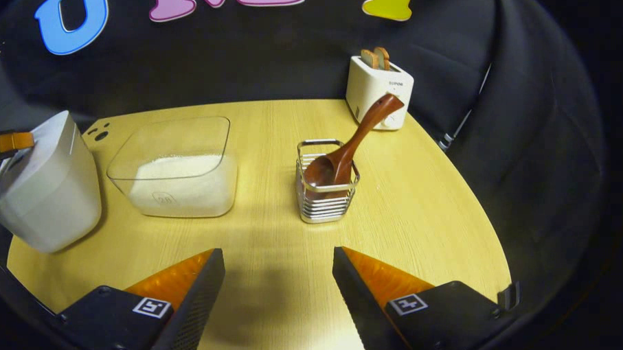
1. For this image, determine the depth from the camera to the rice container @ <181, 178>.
0.240 meters.
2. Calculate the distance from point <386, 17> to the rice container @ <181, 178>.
0.637 meters.
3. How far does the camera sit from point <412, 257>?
0.297 meters.
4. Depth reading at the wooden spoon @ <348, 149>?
0.290 meters.
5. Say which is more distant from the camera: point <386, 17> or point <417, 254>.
Point <386, 17>.
